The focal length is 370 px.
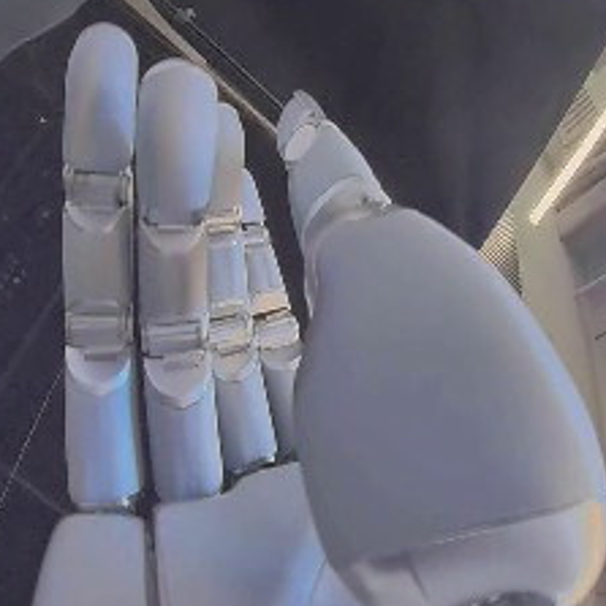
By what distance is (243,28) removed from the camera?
3.257ft

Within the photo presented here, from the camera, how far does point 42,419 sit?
0.583 metres

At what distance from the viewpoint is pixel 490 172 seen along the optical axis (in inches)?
48.76

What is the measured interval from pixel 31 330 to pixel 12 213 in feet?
0.662

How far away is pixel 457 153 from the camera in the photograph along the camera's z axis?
121.2cm

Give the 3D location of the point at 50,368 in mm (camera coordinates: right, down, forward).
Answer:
(-476, 110, 608)

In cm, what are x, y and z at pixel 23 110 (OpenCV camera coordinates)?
(-65.9, -32.7, 66.5)

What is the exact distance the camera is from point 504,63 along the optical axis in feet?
3.299

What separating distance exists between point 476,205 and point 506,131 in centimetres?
26.8

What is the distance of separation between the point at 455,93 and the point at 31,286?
1.277 metres

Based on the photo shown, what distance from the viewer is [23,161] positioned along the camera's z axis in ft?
2.136

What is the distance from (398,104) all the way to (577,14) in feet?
2.357

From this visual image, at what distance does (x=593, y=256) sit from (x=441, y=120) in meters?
2.140

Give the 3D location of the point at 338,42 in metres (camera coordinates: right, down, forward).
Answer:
(0.103, -0.666, 1.044)

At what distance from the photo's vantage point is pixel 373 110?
1.159 metres

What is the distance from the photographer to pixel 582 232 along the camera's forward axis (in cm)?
246.5

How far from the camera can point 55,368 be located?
24.22 inches
